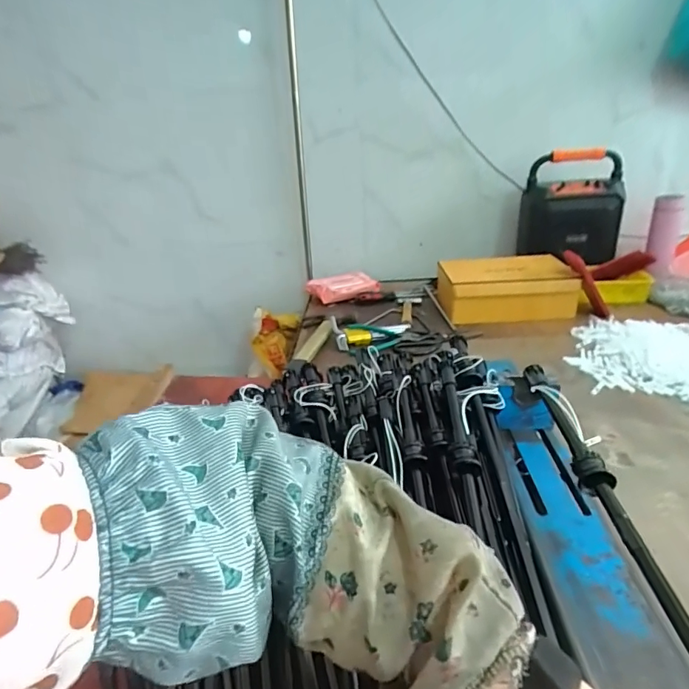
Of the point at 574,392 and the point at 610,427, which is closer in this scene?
the point at 610,427

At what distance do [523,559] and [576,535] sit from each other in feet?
0.196

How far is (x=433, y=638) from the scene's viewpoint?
203 mm

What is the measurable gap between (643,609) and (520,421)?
0.235 metres

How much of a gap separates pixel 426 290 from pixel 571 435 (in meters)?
0.825

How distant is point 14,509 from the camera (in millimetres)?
158

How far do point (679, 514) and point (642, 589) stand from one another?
8.21 inches

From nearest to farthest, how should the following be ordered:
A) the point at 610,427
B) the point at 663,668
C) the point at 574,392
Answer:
the point at 663,668, the point at 610,427, the point at 574,392

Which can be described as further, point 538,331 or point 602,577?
point 538,331

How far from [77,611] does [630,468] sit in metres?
0.644

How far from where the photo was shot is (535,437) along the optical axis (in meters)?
0.561

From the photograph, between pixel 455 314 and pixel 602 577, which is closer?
pixel 602 577

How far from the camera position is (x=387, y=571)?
218 mm

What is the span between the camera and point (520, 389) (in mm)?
535

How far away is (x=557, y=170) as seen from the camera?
1150 millimetres

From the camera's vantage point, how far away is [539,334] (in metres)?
0.979

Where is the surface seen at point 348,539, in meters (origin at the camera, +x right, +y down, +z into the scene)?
(0.002, 0.092, 0.218)

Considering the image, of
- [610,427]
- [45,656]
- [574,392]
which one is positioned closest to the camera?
[45,656]

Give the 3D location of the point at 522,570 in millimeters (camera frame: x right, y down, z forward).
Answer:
(146, 185, 380)

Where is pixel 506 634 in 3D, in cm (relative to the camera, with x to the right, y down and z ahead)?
(7.1, 12.7, 20.2)

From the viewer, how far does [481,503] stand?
0.413 m

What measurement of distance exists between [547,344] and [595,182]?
516 millimetres

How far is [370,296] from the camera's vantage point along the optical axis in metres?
1.203
